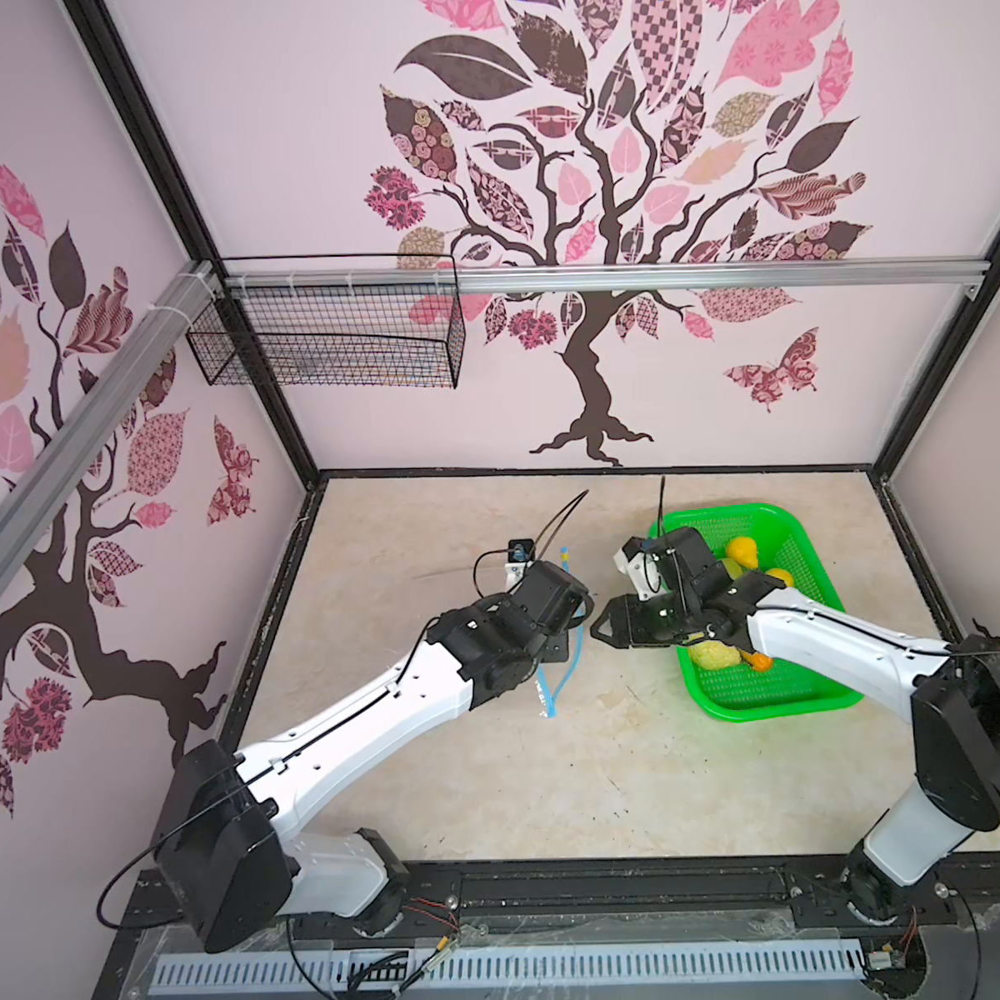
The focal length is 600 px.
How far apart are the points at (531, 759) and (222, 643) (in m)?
0.544
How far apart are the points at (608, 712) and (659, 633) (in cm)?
22.5
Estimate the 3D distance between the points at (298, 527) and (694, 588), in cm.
87.8
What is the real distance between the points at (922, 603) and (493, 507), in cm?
78.9
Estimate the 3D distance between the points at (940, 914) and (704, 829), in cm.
29.2
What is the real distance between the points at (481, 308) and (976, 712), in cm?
87.6
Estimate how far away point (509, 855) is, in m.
0.797
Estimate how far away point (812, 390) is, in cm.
115.9
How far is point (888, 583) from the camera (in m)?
1.067
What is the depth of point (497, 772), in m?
0.876
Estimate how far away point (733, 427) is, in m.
1.210
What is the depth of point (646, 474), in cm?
123.2
